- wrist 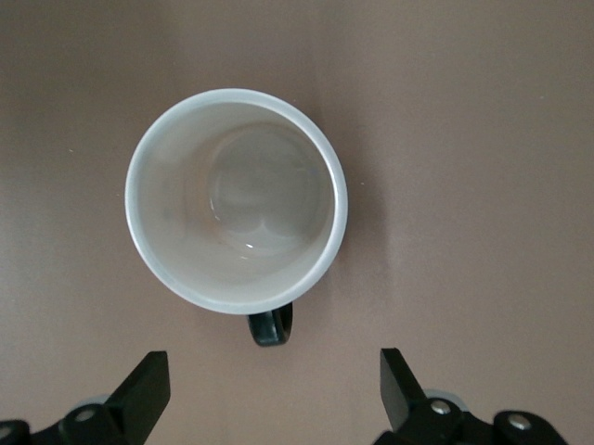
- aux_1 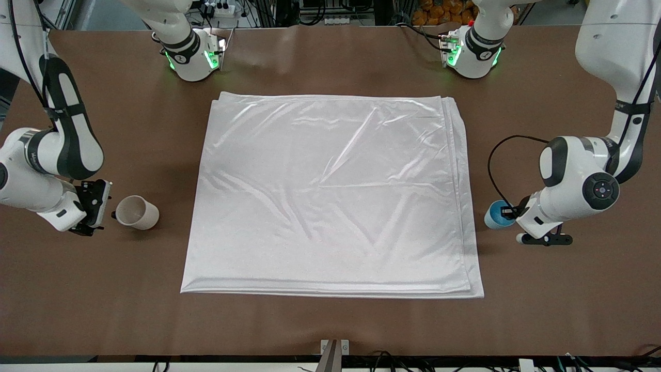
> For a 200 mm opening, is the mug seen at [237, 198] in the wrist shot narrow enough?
yep
